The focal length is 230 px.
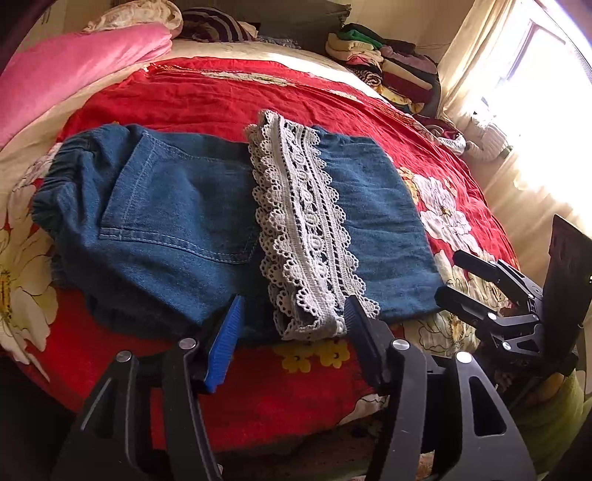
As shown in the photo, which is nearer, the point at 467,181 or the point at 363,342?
the point at 363,342

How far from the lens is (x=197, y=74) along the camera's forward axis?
0.331 metres

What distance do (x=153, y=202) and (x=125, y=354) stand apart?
0.090 metres

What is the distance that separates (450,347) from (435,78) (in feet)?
6.926

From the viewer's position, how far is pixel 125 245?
0.297 ft

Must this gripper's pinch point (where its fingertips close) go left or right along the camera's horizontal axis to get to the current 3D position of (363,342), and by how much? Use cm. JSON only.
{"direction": "right", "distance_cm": 2.8}

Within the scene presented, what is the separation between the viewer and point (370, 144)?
10.34 inches

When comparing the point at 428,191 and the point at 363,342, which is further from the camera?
the point at 428,191

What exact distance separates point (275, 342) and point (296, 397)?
0.041 metres

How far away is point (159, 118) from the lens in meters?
0.214

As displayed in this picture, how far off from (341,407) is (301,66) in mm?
979

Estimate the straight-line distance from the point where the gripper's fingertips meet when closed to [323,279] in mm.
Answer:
23

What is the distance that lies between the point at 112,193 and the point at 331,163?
18.6 centimetres

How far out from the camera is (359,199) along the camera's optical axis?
192 millimetres

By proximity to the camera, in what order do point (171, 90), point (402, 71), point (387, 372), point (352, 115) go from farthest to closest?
point (402, 71) → point (352, 115) → point (171, 90) → point (387, 372)

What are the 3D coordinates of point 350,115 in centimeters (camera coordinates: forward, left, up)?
(39.4, -11.2, 25.6)

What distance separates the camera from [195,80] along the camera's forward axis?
29.1 centimetres

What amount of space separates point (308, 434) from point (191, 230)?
157 mm

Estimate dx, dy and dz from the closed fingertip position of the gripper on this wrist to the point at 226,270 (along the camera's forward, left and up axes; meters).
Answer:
(0.001, 0.040, 0.019)

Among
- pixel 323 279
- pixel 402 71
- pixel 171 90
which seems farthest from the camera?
pixel 402 71

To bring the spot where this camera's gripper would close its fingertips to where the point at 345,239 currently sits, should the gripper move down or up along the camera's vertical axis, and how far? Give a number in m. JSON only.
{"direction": "up", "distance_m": 0.038}

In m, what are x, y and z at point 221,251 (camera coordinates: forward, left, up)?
(0.137, 0.045, -0.005)

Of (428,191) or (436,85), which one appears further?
(436,85)

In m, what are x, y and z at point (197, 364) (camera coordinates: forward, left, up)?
(0.065, 0.033, -0.042)

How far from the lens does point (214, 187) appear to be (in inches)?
6.12

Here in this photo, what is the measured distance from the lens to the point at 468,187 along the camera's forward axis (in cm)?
44.1

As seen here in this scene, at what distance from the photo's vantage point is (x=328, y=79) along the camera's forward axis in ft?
2.005
